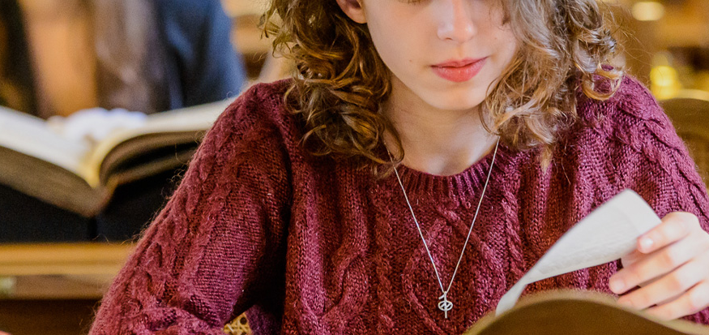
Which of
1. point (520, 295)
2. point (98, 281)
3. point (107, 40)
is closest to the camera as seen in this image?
point (520, 295)

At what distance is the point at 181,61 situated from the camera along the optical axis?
3013 mm

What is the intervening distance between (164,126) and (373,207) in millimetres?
628

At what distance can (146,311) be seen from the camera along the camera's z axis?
61.8 inches

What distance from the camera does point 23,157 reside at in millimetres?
2320

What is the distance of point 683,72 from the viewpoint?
4433mm

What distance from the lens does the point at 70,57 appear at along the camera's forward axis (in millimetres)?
2974

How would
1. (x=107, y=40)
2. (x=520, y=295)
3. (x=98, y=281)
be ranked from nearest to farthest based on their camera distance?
(x=520, y=295) → (x=98, y=281) → (x=107, y=40)

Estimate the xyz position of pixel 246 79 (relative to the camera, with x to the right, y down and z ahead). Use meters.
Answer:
(-0.25, -0.20, 3.91)

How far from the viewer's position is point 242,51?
4408mm

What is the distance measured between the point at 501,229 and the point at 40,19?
1535 millimetres

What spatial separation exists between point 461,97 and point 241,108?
0.89 feet

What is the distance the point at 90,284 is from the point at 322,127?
0.70 metres

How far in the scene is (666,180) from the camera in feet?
5.41

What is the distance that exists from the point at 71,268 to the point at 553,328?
1.48 m

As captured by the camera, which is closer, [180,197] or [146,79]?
[180,197]

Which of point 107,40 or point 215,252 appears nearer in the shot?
point 215,252

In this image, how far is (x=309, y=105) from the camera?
66.3 inches

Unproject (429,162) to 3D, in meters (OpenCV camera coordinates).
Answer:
(0.08, 0.00, 1.70)

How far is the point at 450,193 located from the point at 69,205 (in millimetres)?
827

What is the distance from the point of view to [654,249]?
1405 mm

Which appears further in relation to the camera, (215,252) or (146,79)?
(146,79)

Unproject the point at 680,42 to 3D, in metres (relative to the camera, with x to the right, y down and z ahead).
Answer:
(1.08, -0.41, 5.48)
